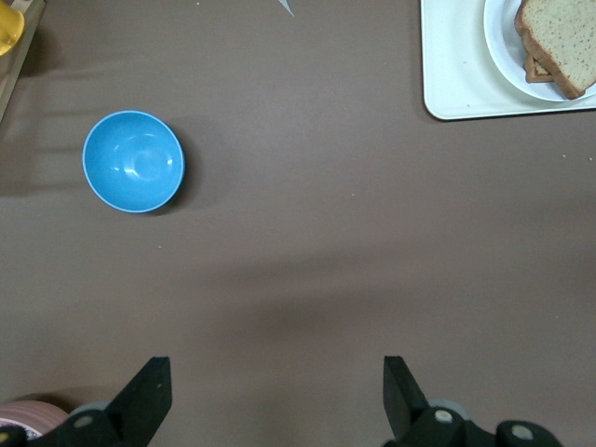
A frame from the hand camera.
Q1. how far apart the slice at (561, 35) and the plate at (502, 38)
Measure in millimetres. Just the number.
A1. 70

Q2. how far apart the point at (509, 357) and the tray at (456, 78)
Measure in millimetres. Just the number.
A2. 441

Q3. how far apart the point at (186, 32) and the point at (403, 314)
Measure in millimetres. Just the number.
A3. 526

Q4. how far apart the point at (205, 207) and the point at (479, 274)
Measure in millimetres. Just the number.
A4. 431

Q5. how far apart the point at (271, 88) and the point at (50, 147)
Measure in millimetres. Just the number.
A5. 336

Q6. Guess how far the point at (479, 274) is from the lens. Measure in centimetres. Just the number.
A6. 55.5

